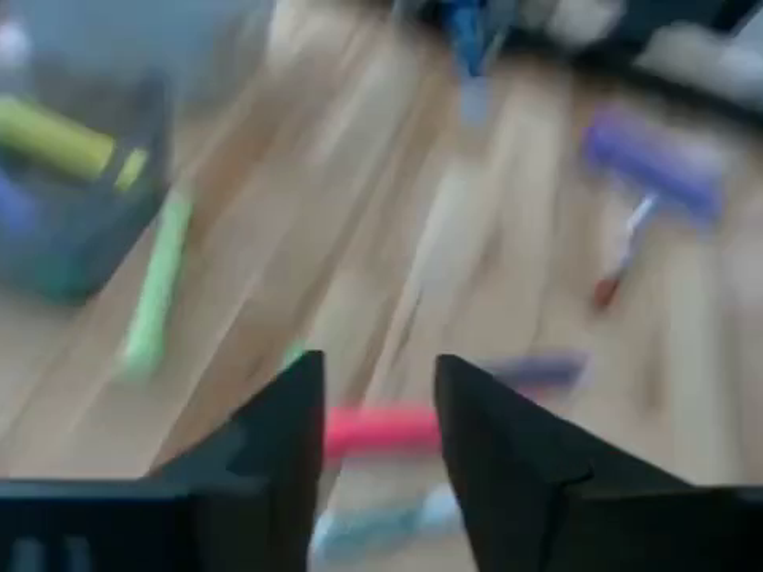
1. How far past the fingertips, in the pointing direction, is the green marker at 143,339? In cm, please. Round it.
15 centimeters or so.
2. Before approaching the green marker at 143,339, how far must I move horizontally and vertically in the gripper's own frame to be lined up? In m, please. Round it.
Move the gripper 0.12 meters left and 0.06 meters down.
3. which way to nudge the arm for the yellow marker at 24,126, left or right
Left!
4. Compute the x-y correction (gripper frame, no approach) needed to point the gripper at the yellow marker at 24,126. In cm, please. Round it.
You'd move 22 centimeters left and 4 centimeters up.
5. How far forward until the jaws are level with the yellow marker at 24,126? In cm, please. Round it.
Roughly 26 centimeters.
